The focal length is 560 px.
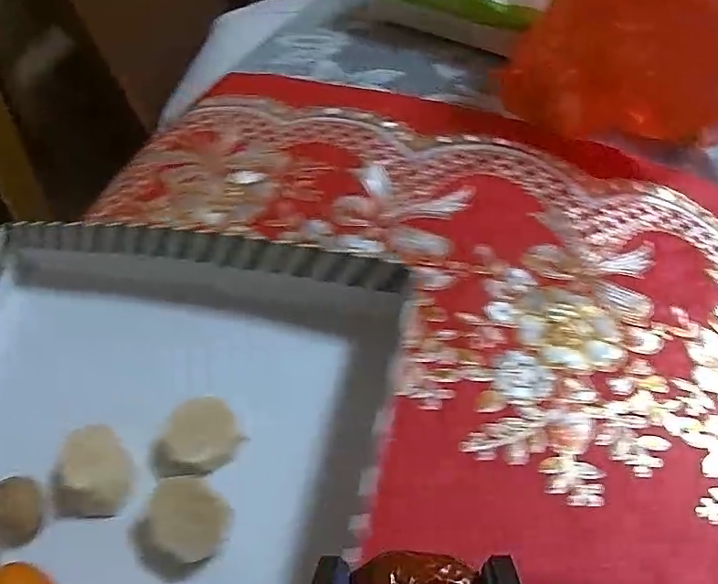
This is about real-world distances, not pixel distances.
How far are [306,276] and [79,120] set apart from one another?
0.72 metres

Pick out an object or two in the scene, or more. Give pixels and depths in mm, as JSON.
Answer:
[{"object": "white tray", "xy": [165, 359], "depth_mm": 244}, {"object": "red cloth", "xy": [512, 451], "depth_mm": 214}, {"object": "red plastic bag", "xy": [657, 30], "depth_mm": 286}]

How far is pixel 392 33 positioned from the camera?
0.47 m

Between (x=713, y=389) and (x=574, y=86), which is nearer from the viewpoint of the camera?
(x=713, y=389)

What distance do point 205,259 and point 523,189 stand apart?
7.22 inches

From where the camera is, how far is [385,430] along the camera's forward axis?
0.18 m

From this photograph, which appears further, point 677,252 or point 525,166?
point 525,166

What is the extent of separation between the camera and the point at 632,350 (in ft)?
0.81

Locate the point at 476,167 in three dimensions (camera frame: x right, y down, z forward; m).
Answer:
(0.068, -0.077, 0.329)

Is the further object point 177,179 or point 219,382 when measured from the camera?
point 177,179

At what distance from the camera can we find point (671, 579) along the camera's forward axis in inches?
6.89

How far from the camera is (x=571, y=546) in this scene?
187 millimetres

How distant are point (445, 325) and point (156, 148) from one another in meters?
0.23

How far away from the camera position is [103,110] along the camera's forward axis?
2.374 feet

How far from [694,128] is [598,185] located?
0.258ft

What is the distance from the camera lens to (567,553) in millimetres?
186

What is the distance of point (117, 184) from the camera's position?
0.33 meters

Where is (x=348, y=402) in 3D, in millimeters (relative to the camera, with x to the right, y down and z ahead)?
(-4, 45, 227)
